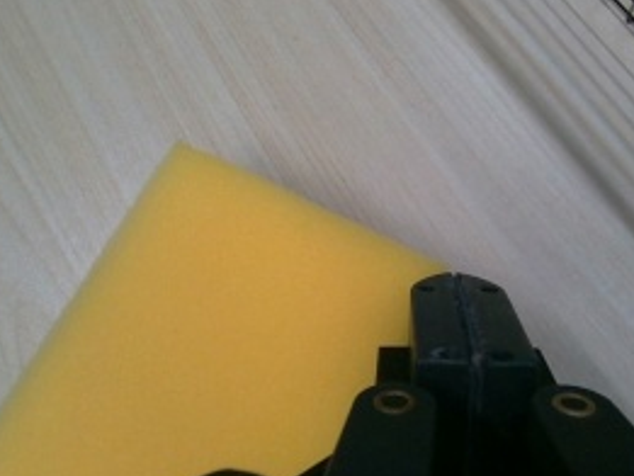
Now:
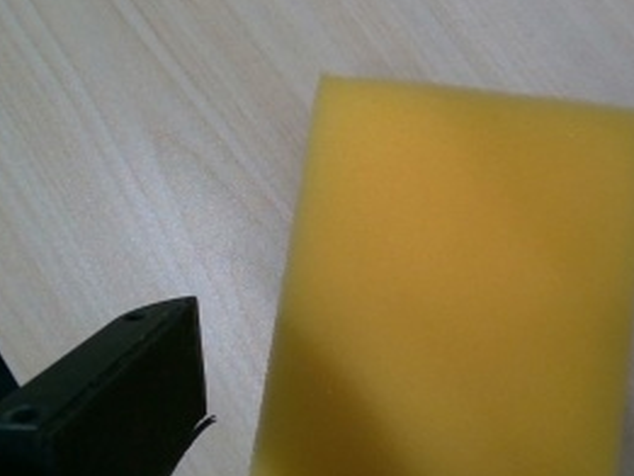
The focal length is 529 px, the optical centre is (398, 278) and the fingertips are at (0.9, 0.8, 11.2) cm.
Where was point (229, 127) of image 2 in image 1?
[40, 187]
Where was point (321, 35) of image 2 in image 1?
[134, 109]
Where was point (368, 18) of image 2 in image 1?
[176, 96]
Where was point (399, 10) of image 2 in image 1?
[204, 91]
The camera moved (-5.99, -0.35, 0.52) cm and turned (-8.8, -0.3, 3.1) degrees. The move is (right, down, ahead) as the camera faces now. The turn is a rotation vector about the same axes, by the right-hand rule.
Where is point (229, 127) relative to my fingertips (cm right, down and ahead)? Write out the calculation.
Same point in image 1: (40, 187)
Lens distortion: small
Corrected for the turn = (40, 187) rotated by (8.8, 0.3, -3.1) degrees = (24, 121)
Shift in x = 24 − 229 = -205 px
Pixels from centre = 24 − 398 = -374 px
Depth = (focal length × move right − pixels from centre × move ahead) ÷ shift = (529 × (-5.99) − (-374) × 0.52) ÷ (-205) = (-3168.71 − (-194.48)) ÷ (-205) = -2974.23 ÷ (-205) = 14.5 cm
Right of the camera = (x − centre x) × depth ÷ focal length = (229 − 398) × 14.5 ÷ 529 = -4.6 cm
Down from the camera = (y − centre y) × depth ÷ focal length = (127 − 278) × 14.5 ÷ 529 = -4.1 cm
From the fingertips = (right, down, depth) − fingertips = (-4.6, -4.1, 14.5) − (0.9, 0.8, 11.2) = (-5.5, -4.9, 3.3) cm
If I closed now, would that point be between the fingertips? no
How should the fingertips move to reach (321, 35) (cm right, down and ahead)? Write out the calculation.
Same point in image 1: (134, 109)
Lens distortion: small
Corrected for the turn = (134, 109) rotated by (8.8, 0.3, -3.1) degrees = (110, 31)
Shift in x = 110 − 321 = -211 px
Pixels from centre = 110 − 398 = -288 px
Depth = (focal length × move right − pixels from centre × move ahead) ÷ shift = (529 × (-5.99) − (-288) × 0.52) ÷ (-211) = (-3168.71 − (-149.76)) ÷ (-211) = -3018.95 ÷ (-211) = 14.3 cm
Right of the camera = (x − centre x) × depth ÷ focal length = (321 − 398) × 14.3 ÷ 529 = -2.1 cm
Down from the camera = (y − centre y) × depth ÷ focal length = (35 − 278) × 14.3 ÷ 529 = -6.6 cm
From the fingertips = (right, down, depth) − fingertips = (-2.1, -6.6, 14.3) − (0.9, 0.8, 11.2) = (-3.0, -7.4, 3.1) cm
If I closed now, would that point be between the fingertips? no
